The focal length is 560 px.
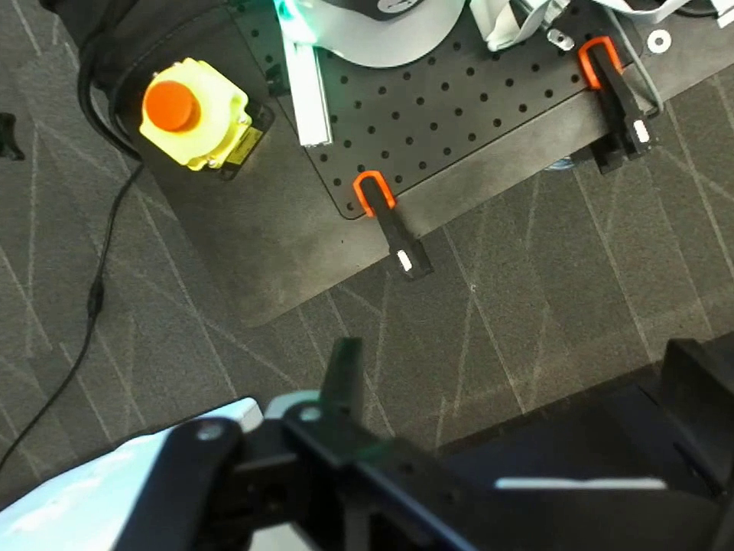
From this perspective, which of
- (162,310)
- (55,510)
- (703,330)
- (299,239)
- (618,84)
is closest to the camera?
(618,84)

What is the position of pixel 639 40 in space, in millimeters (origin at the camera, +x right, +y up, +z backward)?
(241, 207, -480)

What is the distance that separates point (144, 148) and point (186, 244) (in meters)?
0.813

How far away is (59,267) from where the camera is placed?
1.392 metres

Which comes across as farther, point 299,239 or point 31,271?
point 31,271

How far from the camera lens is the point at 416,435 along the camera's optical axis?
1336 millimetres

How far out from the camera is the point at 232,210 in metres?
0.551

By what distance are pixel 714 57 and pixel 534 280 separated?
80.2 cm

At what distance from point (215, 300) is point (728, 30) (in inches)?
44.94

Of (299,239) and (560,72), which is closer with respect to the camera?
(560,72)

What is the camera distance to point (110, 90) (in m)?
0.559

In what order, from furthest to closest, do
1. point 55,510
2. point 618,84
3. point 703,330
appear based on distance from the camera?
point 703,330 → point 55,510 → point 618,84

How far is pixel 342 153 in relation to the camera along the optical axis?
52.2 centimetres

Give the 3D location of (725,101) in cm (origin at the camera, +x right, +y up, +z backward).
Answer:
(76.1, 36.9, -113.8)

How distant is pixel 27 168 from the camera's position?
136.7 centimetres

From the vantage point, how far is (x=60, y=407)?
1.445 metres

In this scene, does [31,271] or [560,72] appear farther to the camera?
[31,271]

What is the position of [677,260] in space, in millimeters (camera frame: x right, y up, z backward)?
(684, 33, -1191)

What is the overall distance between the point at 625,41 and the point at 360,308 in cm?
92.4

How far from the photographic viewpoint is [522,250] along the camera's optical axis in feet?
4.072

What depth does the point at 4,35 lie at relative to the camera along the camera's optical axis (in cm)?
132.9

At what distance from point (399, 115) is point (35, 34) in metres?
1.184

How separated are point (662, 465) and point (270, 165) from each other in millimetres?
734
